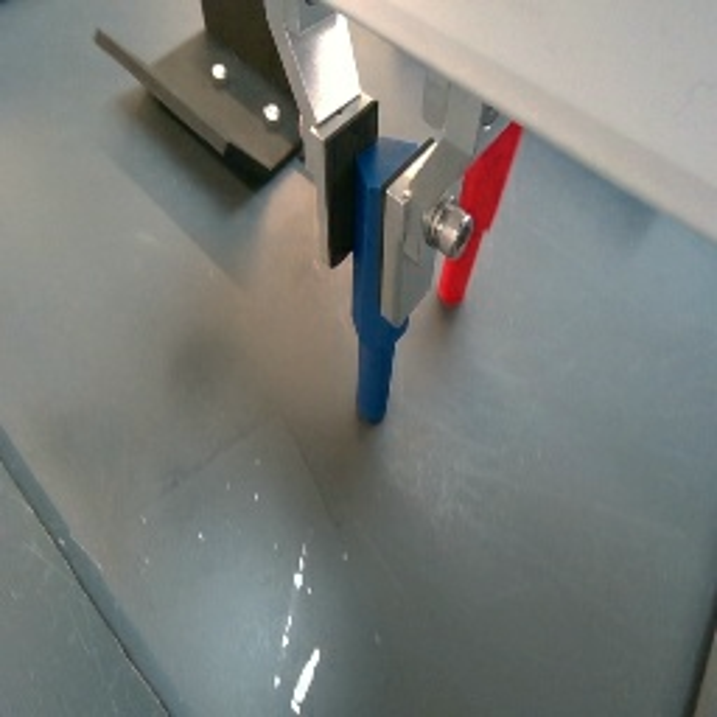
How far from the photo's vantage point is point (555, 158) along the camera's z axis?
288 millimetres

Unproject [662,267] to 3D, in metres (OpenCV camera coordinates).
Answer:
(0.183, -0.040, 0.254)

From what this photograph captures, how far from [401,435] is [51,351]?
178 millimetres

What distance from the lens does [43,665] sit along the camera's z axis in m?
0.152

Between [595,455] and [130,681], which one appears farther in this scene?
[595,455]

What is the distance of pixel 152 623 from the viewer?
171 millimetres

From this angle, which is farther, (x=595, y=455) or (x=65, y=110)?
(x=65, y=110)

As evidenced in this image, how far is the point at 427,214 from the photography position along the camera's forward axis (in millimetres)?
121

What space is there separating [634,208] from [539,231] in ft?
0.221

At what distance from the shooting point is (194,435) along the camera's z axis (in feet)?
0.666

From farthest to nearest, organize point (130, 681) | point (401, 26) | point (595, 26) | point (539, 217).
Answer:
point (539, 217), point (130, 681), point (401, 26), point (595, 26)

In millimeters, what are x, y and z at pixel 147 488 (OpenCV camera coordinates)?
(-90, 43, 193)

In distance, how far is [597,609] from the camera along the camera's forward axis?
179mm

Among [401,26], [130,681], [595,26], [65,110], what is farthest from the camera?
[65,110]

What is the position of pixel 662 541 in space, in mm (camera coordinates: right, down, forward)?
(137, 61, 190)

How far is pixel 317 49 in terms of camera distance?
122 mm

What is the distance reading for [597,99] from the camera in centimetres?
6.1

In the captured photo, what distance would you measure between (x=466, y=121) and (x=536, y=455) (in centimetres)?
14.1

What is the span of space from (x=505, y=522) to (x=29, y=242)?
0.908 feet

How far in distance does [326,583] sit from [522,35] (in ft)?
0.524

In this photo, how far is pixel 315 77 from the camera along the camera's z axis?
12.4 cm

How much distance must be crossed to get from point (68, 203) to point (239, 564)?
0.649 feet

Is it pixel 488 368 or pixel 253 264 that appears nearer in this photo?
pixel 488 368
